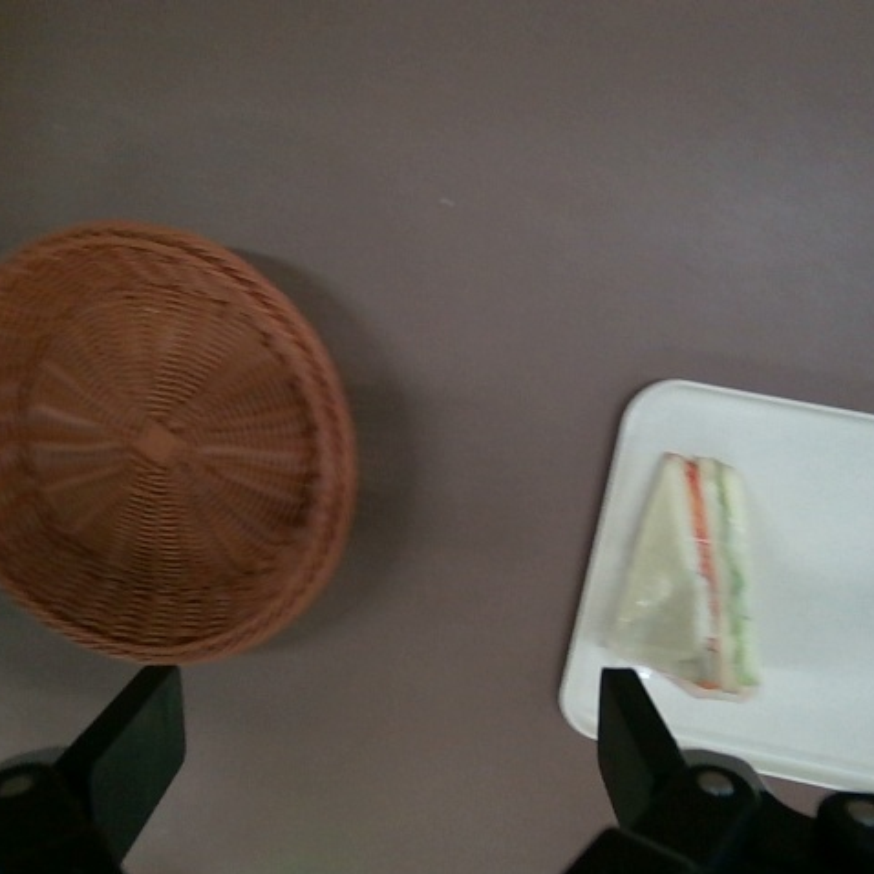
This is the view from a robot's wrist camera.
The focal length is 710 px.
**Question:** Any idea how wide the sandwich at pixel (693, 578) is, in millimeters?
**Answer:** 82 mm

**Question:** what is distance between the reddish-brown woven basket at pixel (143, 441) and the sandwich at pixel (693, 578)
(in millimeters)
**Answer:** 394 mm

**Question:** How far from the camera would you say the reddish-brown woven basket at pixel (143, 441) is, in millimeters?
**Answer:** 500 mm

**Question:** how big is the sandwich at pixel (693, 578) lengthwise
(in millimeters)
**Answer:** 162 mm

